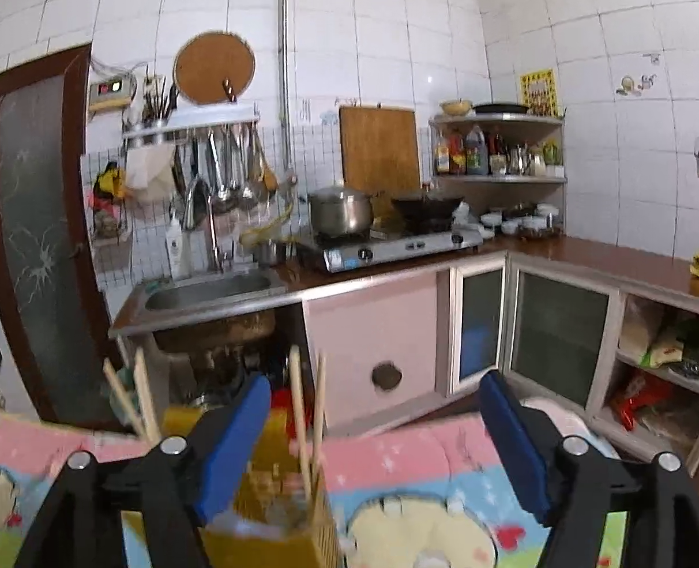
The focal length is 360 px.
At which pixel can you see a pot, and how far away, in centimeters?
(343,213), 127.3 centimeters

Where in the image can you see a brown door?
(37,224)

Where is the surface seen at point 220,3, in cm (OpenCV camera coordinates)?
(-62.6, -128.8, 118.5)

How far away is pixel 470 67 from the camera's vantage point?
71.32 inches

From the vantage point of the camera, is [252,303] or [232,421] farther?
[252,303]

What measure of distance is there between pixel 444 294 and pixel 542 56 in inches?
59.27

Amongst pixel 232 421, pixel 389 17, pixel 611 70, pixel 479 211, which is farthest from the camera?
pixel 479 211

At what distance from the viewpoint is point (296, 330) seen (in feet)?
3.940

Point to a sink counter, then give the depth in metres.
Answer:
[210, 293], 1.134 metres

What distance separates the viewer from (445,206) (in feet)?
4.623

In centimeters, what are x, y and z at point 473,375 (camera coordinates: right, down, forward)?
(56.7, 42.5, 152.9)

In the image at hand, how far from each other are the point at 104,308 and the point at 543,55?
2591 mm

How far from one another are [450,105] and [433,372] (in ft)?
4.387

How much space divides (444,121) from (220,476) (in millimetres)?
1948

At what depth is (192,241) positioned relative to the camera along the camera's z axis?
141.8 centimetres

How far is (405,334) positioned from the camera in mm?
1361

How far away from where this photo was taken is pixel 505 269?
4.701ft

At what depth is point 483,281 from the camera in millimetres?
1404

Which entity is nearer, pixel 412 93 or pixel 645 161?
pixel 645 161

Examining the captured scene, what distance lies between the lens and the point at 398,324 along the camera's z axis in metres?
1.335
